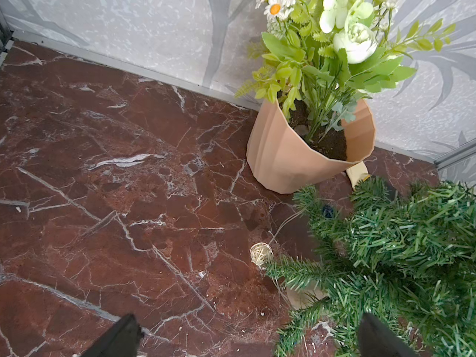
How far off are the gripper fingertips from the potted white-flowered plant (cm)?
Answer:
approximately 28.6 centimetres
